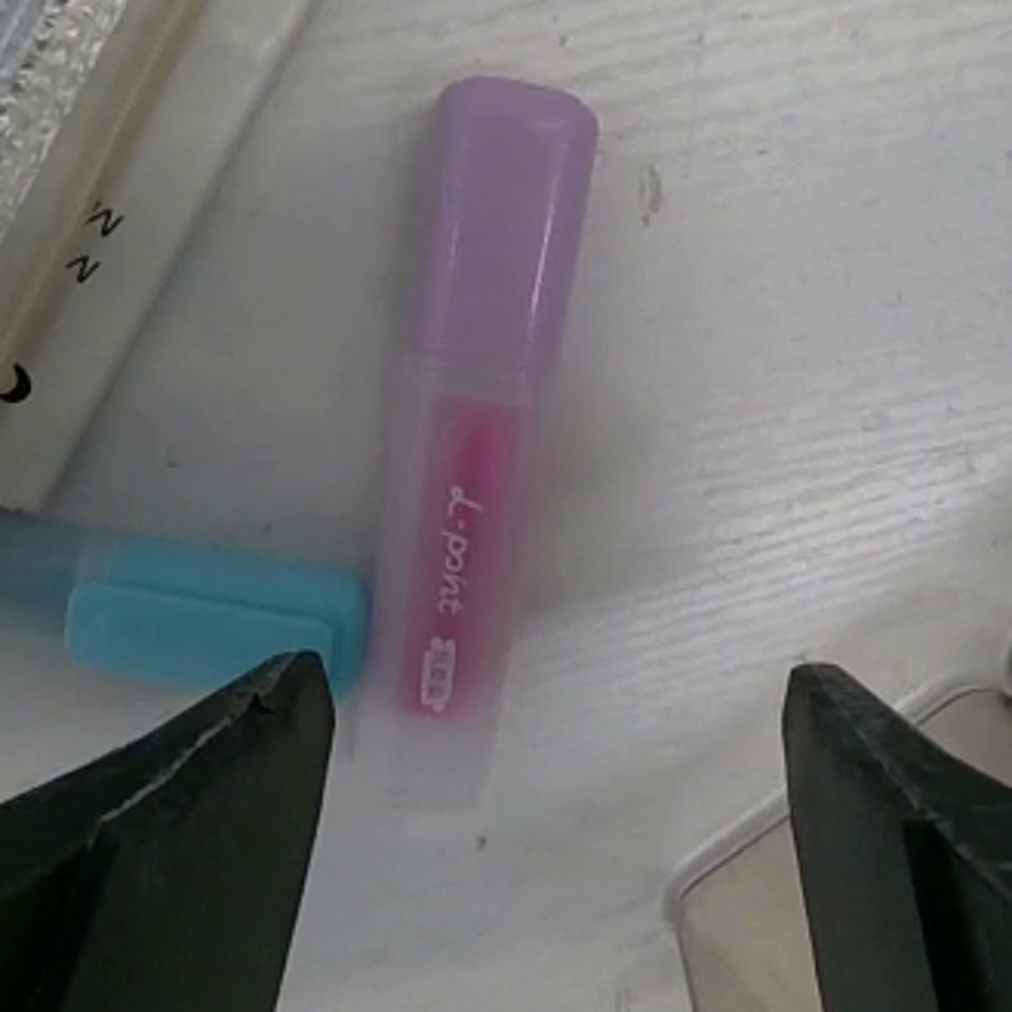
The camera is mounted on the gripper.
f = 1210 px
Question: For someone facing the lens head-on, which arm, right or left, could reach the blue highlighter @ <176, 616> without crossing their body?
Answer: right

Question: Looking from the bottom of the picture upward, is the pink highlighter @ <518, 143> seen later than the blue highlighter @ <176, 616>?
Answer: yes

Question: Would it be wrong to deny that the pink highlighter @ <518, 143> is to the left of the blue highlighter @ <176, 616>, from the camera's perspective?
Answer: no

